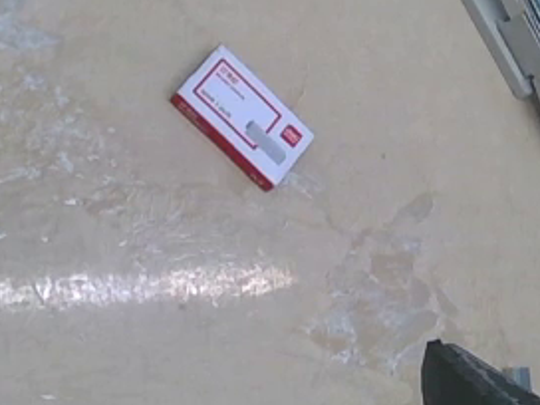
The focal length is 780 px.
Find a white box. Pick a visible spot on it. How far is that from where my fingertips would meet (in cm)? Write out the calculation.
Where the fingertips would meet: pixel (204, 356), depth: about 14.8 cm
White box: pixel (223, 98), depth: about 38.6 cm
Forward = object depth - fingertip depth = 38.6 - 14.8 = 23.8 cm
Right of the fingertips: about -0.4 cm
Down from the fingertips: about -8.9 cm
Distance = sqrt(forward^2 + right^2 + down^2) = sqrt(23.8^2 + (-0.4)^2 + (-8.9)^2) = 25.4 cm
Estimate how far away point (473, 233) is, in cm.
45.4
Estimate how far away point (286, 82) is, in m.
0.417
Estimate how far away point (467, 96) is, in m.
0.473
